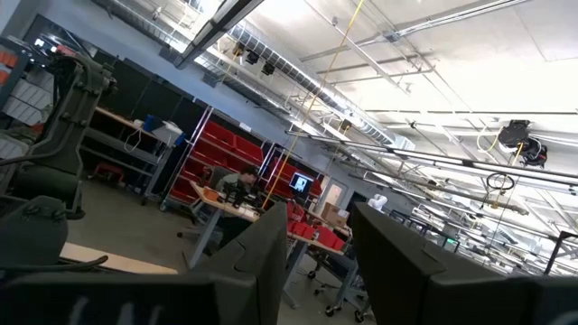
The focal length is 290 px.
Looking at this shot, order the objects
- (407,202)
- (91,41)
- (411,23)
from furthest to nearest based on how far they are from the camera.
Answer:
(407,202)
(91,41)
(411,23)

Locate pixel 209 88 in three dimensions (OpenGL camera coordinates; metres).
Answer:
(-1.368, 1.292, -4.910)

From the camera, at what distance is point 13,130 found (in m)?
2.239

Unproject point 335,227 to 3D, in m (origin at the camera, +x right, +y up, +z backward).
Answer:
(0.536, -0.764, -3.496)

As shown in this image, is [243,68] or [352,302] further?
[243,68]

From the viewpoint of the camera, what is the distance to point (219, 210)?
2.774 metres

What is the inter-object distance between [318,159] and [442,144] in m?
2.121

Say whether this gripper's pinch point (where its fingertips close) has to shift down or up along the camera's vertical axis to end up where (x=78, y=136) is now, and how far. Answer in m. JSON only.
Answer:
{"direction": "up", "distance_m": 0.058}

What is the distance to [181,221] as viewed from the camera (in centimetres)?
419.4

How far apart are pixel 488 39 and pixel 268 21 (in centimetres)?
253.5

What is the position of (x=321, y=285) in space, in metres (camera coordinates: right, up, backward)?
(0.468, -1.830, -4.371)

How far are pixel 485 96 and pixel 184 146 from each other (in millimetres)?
4059

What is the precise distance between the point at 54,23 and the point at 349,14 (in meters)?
4.206

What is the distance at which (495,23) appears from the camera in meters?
2.405

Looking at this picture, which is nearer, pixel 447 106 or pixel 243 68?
pixel 447 106

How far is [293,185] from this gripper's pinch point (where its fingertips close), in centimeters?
455.6

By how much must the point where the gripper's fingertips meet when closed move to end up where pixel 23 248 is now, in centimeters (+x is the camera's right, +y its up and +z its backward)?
(-31.9, -7.9, -22.2)

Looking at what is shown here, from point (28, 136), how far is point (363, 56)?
3426 millimetres

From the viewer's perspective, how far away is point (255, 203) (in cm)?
300.4

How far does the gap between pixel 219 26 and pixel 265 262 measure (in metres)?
3.357

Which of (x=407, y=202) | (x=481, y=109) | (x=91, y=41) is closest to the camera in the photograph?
(x=481, y=109)

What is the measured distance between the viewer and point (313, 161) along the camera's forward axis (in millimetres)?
5354

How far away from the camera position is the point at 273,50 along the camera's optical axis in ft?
13.171

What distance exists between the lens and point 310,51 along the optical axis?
13.524ft

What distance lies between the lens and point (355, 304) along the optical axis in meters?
3.929

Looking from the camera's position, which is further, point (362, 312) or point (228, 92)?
point (228, 92)

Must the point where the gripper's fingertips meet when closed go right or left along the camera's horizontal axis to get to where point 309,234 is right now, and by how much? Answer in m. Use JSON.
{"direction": "right", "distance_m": 0.189}
